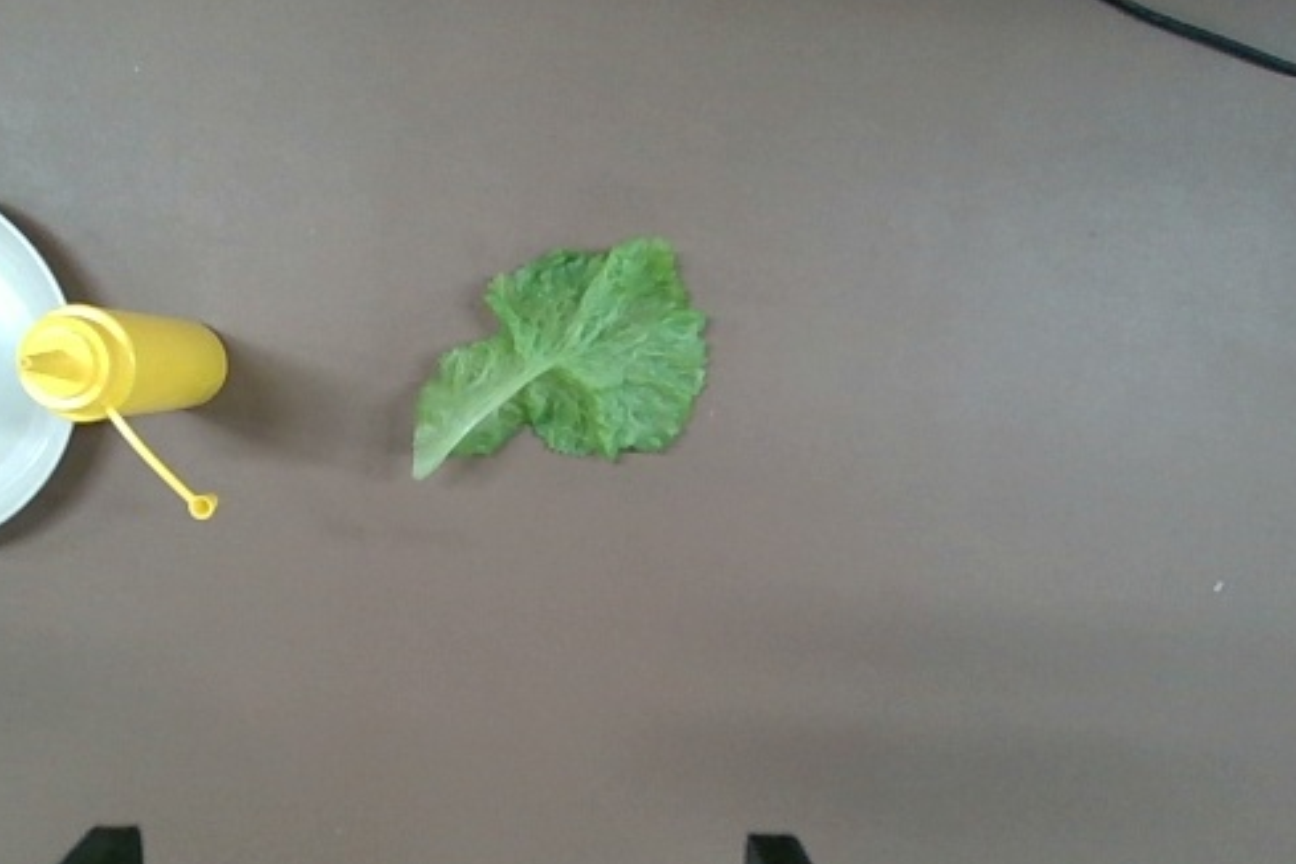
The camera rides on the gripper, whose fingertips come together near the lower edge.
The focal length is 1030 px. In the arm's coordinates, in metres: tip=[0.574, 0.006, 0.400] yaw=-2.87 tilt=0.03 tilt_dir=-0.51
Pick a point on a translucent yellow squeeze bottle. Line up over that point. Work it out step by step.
Translucent yellow squeeze bottle: pixel (94, 361)
Spot straight below the gripper: (508, 521)
Gap right in the picture: about -0.159 m
Gap up in the picture: about 0.087 m
Picture right, in the arm's axes = (cos(yaw), sin(yaw)) = (cos(-2.87), sin(-2.87)) = (-0.963, -0.268)
Picture up, in the arm's axes = (-sin(yaw), cos(yaw)) = (0.268, -0.963)
Move = gap right * picture right + gap up * picture up = -0.159 * (-0.963, -0.268) + 0.087 * (0.268, -0.963) = (0.176, -0.041) m
Goal = tip + move = (0.574, 0.006) + (0.176, -0.041) = (0.750, -0.035) m
Distance to move = sqrt(0.176^2 + (-0.041)^2) = 0.181 m
Lined up to begin with (within 0.02 m)? 0.181 >= 0.02, so no
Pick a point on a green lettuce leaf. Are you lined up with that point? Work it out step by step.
Green lettuce leaf: pixel (594, 361)
Spot straight below the gripper: (508, 521)
Gap right in the picture: about 0.048 m
Gap up in the picture: about 0.086 m
Picture right, in the arm's axes = (cos(yaw), sin(yaw)) = (cos(-2.87), sin(-2.87)) = (-0.963, -0.268)
Picture up, in the arm's axes = (-sin(yaw), cos(yaw)) = (0.268, -0.963)
Move = gap right * picture right + gap up * picture up = 0.048 * (-0.963, -0.268) + 0.086 * (0.268, -0.963) = (-0.023, -0.096) m
Goal = tip + move = (0.574, 0.006) + (-0.023, -0.096) = (0.551, -0.090) m
Distance to move = sqrt((-0.023)^2 + (-0.096)^2) = 0.099 m
Lined up (within 0.02 m)? 0.099 >= 0.02, so no
